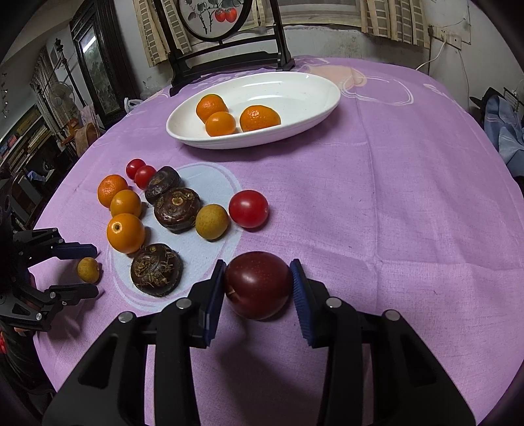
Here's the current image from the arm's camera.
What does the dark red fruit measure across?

Roughly 4 cm.

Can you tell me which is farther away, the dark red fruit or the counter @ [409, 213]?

The counter.

